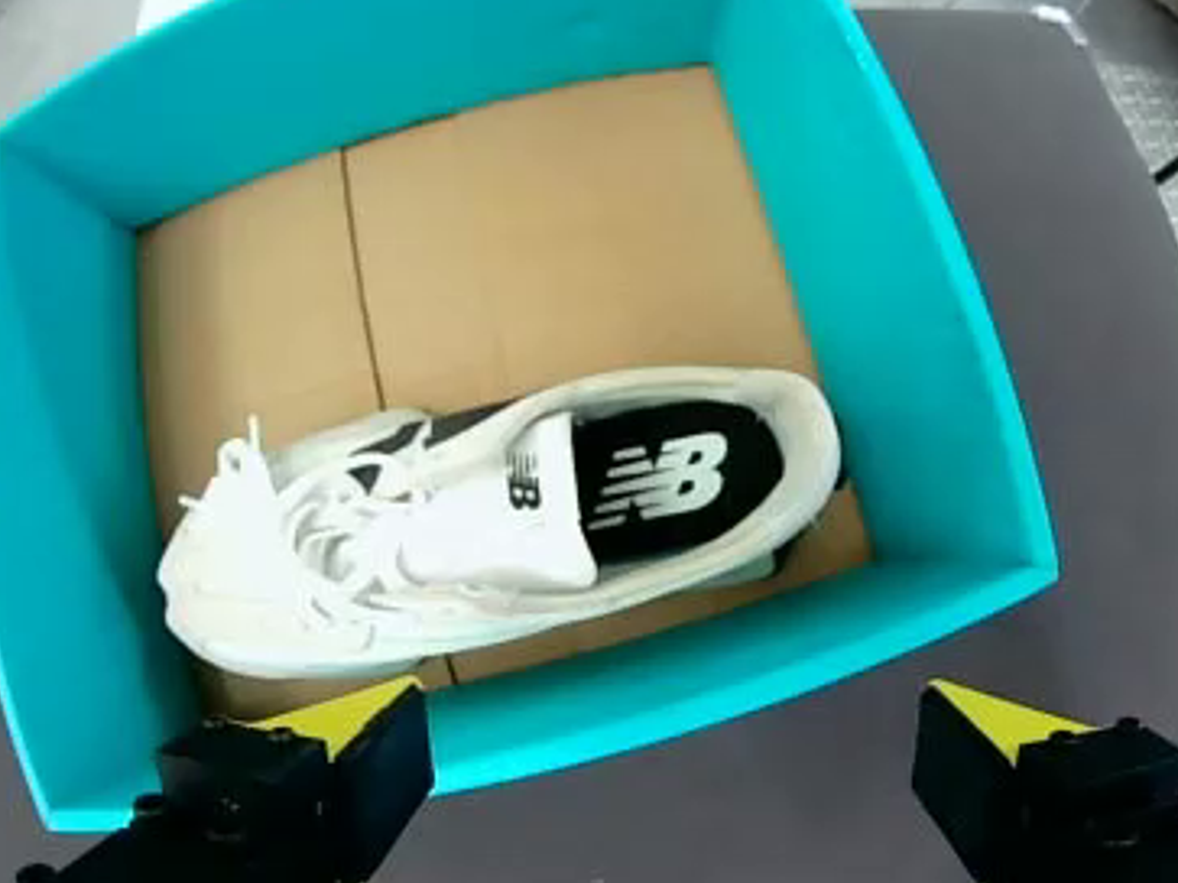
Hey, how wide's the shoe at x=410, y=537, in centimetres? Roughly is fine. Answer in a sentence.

The shoe at x=410, y=537 is roughly 7 cm across.

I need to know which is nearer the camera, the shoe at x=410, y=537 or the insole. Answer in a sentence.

Comparing how far the shoe at x=410, y=537 and the insole are from the camera, the nearer is the shoe.

